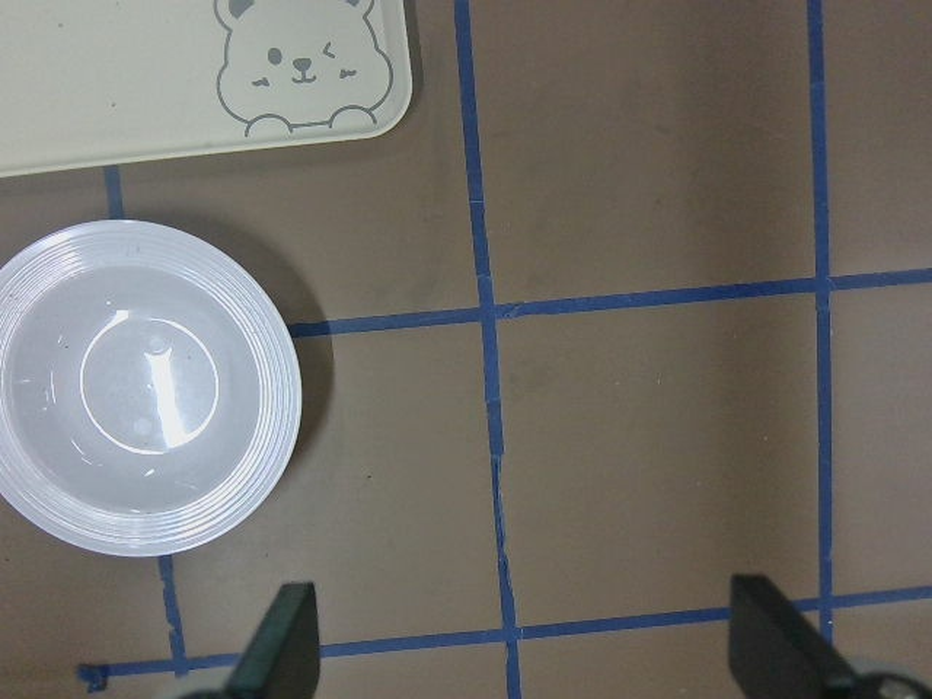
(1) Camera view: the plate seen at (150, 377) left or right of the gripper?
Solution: left
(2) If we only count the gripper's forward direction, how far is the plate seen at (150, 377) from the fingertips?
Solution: about 12.2 in
